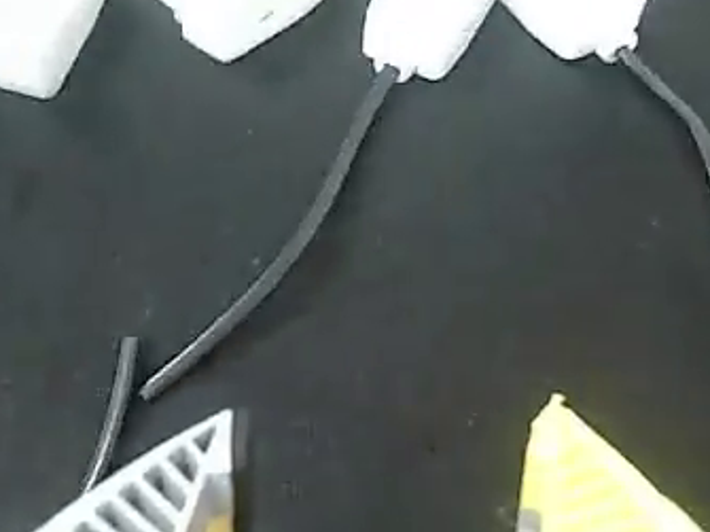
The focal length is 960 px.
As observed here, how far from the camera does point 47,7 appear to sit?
276 millimetres

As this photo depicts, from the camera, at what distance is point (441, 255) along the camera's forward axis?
0.270 m

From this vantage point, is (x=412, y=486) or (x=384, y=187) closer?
(x=412, y=486)

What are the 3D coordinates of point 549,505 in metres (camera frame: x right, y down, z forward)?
(0.021, 0.026, 0.106)

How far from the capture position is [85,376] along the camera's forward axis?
0.236 m

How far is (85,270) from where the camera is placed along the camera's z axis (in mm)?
253

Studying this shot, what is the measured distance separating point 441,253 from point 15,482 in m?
0.127

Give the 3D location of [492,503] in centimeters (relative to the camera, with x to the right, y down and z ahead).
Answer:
(3.3, 5.7, 23.1)

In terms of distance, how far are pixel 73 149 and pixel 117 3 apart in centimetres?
6.2

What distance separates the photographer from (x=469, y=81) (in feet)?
1.013

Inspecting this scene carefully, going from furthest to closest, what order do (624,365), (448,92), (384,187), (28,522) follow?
(448,92), (384,187), (624,365), (28,522)

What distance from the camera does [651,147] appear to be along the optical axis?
0.993 ft

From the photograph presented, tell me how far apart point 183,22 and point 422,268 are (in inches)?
4.12

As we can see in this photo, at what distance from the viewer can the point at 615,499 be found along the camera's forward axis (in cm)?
10.5

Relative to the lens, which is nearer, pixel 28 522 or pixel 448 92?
pixel 28 522

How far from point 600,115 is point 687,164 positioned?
1.17 inches

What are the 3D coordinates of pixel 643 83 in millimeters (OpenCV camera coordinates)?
(92, -58, 318)

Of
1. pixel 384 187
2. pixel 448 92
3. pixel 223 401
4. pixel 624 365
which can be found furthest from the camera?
pixel 448 92

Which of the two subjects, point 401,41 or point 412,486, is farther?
point 401,41

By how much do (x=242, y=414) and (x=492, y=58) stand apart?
0.490ft

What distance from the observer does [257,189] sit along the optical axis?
0.275 meters

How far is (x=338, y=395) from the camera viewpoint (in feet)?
0.795

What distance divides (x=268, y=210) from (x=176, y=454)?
0.529 feet
